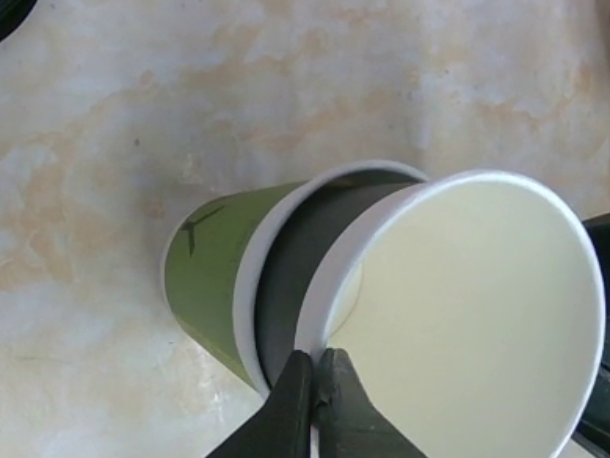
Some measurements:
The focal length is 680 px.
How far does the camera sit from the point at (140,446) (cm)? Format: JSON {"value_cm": 28.2}
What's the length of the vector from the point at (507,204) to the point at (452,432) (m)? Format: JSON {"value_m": 0.069}
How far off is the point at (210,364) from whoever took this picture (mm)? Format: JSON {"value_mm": 297}
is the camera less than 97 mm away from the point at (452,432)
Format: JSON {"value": false}
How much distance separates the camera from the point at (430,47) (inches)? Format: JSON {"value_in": 13.9}
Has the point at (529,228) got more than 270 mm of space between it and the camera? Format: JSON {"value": false}
